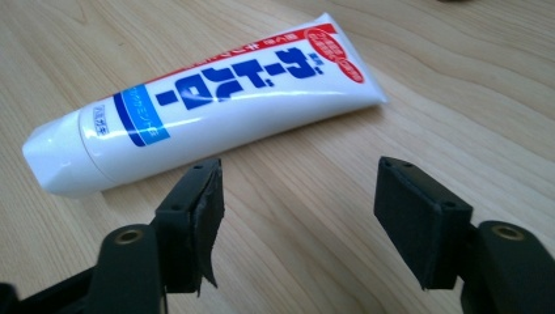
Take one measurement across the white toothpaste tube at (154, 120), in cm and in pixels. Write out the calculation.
Actual size ~ 16.1 cm
Edges: (27, 161), (359, 56)
Size in the image = sqrt((359 - 27)**2 + (161 - 56)**2) = 348 px
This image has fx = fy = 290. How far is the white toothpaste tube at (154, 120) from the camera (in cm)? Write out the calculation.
Depth = focal length * actual size / size in the image = 290 * 16.1 / 348 = 13.4 cm
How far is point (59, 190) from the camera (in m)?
0.13
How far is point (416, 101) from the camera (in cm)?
13.6
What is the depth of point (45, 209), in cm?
15.1
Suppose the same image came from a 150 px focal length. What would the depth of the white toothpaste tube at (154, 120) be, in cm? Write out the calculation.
Depth = focal length * actual size / size in the image = 150 * 16.1 / 348 = 6.9 cm
